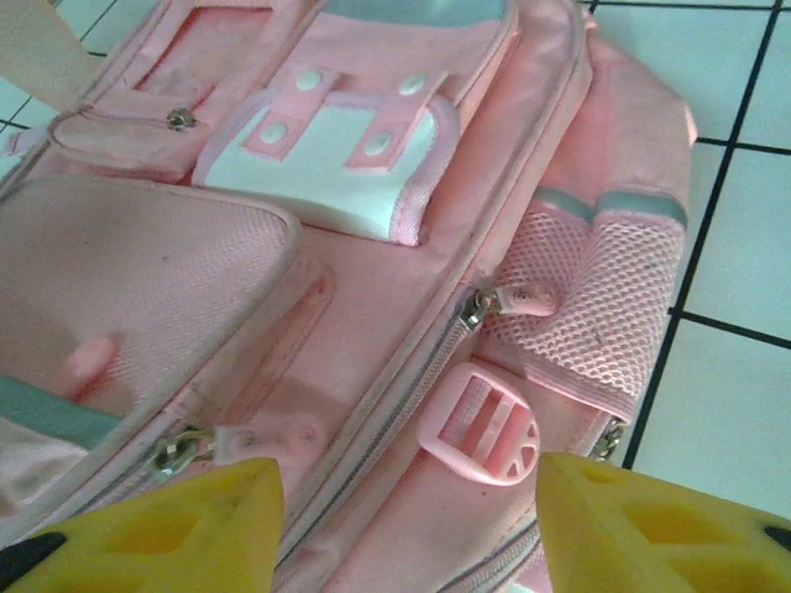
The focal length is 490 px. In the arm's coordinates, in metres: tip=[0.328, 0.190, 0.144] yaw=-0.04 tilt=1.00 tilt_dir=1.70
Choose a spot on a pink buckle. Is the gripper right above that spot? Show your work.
Pink buckle: at (480, 437)
Going straight down, the gripper lands at: (469, 520)
Offset right in the picture ≈ 0.007 m
Offset up in the picture ≈ 0.024 m
Picture right, in the arm's axes = (cos(yaw), sin(yaw)) = (cos(-0.04), sin(-0.04)) = (0.999, -0.040)
Picture up, in the arm's axes = (-sin(yaw), cos(yaw)) = (0.040, 0.999)
Move = offset right · picture right + offset up · picture up = 0.007 · (0.999, -0.040) + 0.024 · (0.040, 0.999) = (0.008, 0.024) m
Goal = tip + move = (0.328, 0.190) + (0.008, 0.024) = (0.336, 0.214) m
Length of the move = √(0.008² + 0.024²) = 0.025 m
Lined up (within 0.02 m)? 0.025 ≥ 0.02, so no
